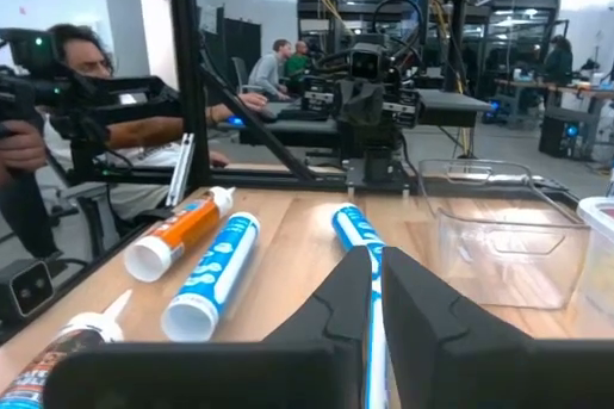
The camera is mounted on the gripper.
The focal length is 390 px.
<question>How far apart are the jaw tips and the white nozzle at column 117, row 307 (cm)? Just the number.</question>
<answer>37.6</answer>
<question>After going 20 cm forward, am I still short of the blue tube at column 358, row 235? Reply YES or NO.</question>
<answer>YES</answer>
